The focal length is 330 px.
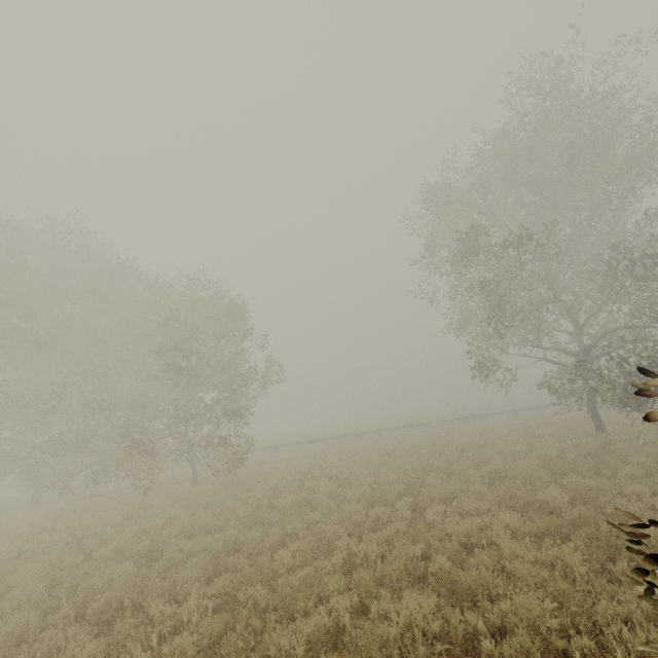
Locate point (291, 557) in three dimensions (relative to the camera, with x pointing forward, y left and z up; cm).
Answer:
(728, 83, -506)

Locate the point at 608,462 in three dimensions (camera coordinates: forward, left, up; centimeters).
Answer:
(1087, -922, -440)

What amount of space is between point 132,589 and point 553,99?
77.5 ft

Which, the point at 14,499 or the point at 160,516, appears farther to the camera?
the point at 14,499

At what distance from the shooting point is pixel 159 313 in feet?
65.2

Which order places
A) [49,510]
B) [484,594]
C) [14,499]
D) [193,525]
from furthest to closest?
1. [14,499]
2. [49,510]
3. [193,525]
4. [484,594]

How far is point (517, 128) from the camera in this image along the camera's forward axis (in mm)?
14242

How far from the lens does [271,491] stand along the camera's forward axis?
1317 centimetres

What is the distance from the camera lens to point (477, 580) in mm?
5266

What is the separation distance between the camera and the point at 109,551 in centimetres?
927

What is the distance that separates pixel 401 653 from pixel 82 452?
60.3 feet

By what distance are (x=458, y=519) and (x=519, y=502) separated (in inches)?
59.7

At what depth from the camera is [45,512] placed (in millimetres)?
15336

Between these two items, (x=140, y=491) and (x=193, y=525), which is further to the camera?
(x=140, y=491)

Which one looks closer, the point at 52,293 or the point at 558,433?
the point at 52,293

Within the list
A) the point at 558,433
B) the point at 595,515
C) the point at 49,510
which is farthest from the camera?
the point at 558,433

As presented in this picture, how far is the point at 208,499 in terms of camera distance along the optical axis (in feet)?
44.4

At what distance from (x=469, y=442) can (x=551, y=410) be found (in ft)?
56.9

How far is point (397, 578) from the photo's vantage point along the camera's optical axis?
20.0ft

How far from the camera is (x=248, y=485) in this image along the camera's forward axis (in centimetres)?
1455

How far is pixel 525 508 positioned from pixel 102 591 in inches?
392

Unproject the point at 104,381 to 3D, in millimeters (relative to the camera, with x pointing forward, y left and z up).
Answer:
(18234, 12451, -2935)

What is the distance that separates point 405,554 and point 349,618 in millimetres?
2115
